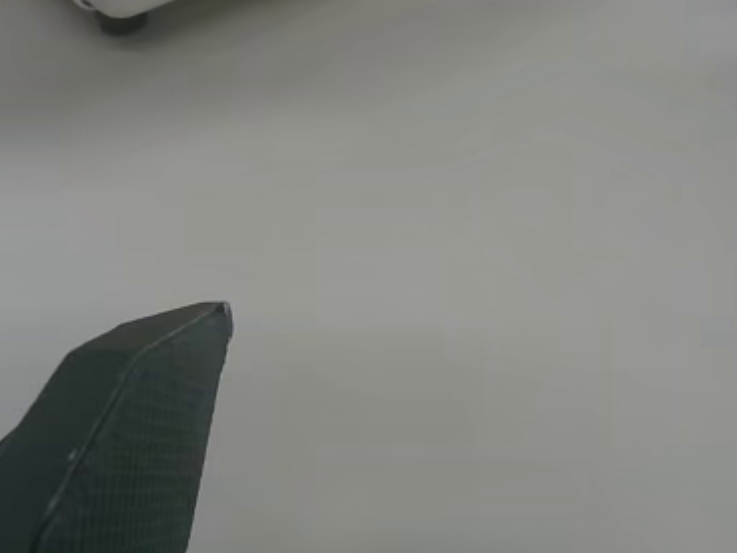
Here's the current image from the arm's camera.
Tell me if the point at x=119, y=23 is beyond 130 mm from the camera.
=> Yes.
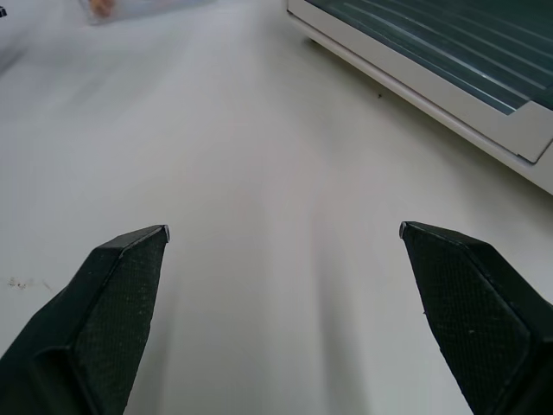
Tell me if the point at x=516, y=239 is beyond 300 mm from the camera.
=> No.
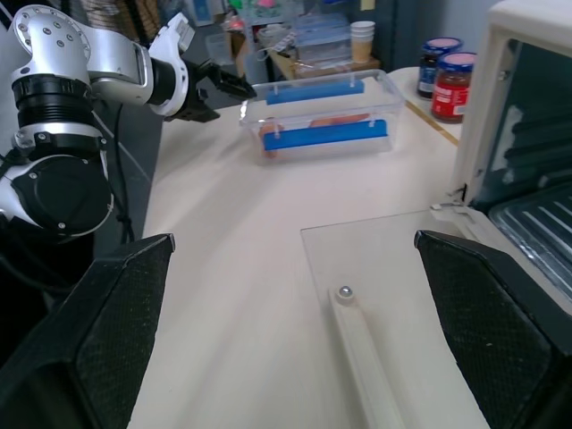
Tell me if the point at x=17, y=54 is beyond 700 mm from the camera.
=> No.
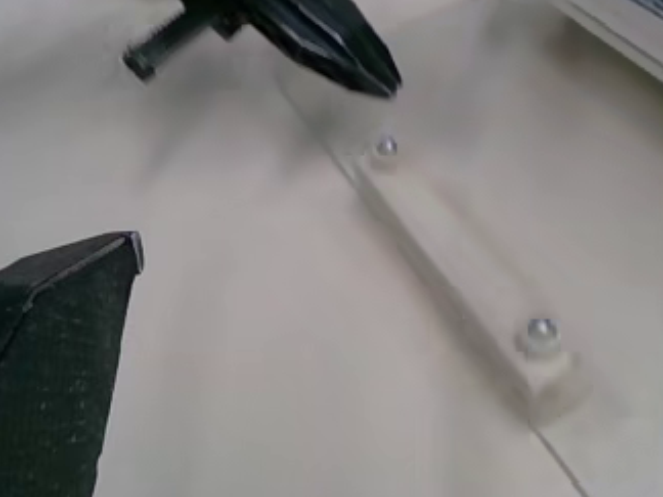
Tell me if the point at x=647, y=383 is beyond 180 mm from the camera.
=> Yes.
